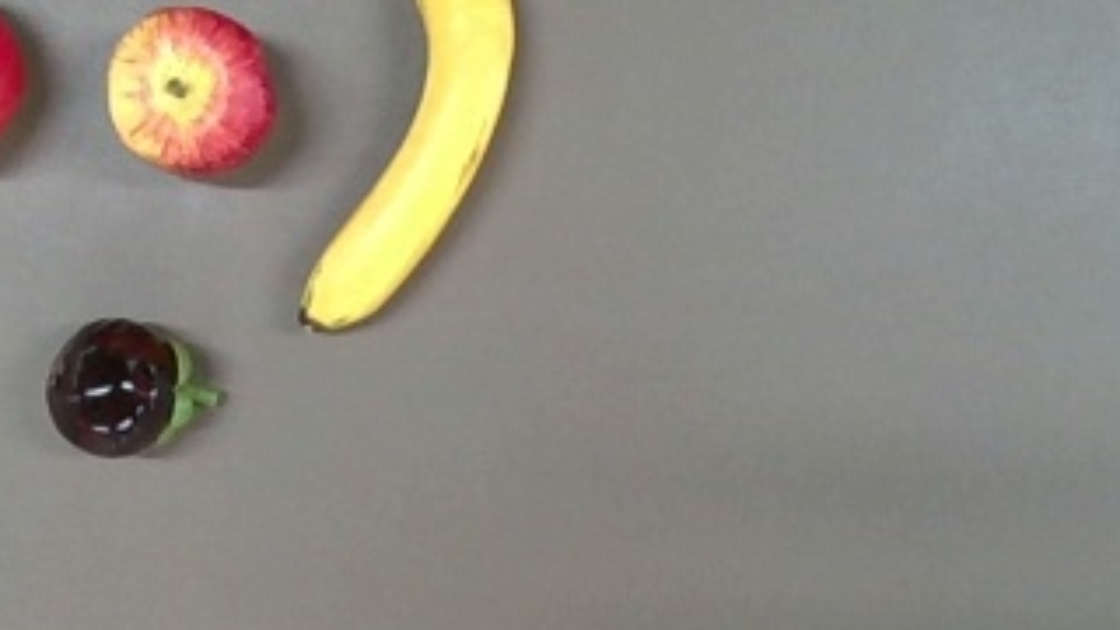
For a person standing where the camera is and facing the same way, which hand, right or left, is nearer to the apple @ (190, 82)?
Left.

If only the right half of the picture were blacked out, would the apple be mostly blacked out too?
No.

